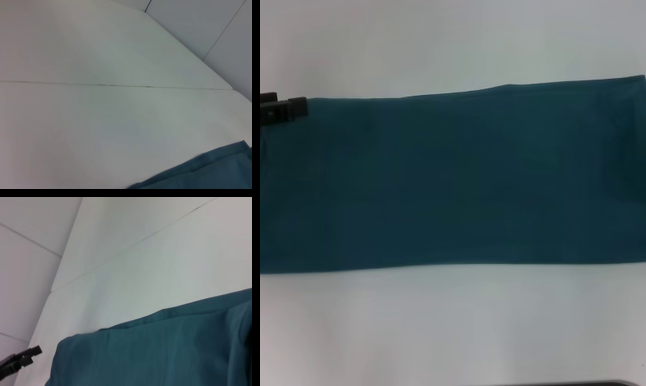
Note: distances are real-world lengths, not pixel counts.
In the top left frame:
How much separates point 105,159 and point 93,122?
70 mm

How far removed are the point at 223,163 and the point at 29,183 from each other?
1.092 feet

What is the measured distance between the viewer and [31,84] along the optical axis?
39.1cm

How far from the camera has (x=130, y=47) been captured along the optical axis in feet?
2.436

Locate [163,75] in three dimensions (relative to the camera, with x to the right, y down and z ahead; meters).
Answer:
(0.103, -0.054, 0.689)

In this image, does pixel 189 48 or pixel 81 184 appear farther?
pixel 189 48

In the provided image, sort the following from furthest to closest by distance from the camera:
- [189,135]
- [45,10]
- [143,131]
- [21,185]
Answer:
[45,10]
[189,135]
[143,131]
[21,185]

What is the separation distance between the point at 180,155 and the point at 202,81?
1.440 feet

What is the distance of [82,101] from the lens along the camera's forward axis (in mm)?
416

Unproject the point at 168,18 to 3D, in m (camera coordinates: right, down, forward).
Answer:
(0.195, -0.348, 1.146)

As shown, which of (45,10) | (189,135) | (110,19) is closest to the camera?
(189,135)

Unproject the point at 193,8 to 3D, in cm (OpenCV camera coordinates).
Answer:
(28.0, -36.1, 105.6)

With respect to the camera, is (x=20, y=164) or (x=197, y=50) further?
(x=197, y=50)

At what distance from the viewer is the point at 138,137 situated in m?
0.409

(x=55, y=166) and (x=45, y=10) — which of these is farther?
(x=45, y=10)

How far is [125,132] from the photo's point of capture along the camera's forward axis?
0.405 m

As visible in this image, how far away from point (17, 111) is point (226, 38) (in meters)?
0.848

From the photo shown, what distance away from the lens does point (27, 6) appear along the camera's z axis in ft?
2.066

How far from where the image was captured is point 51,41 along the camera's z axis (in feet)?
1.767

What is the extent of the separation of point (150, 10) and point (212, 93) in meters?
0.639

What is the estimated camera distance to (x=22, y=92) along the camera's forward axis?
1.203 feet

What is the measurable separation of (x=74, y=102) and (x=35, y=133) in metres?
0.100

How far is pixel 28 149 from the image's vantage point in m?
0.293
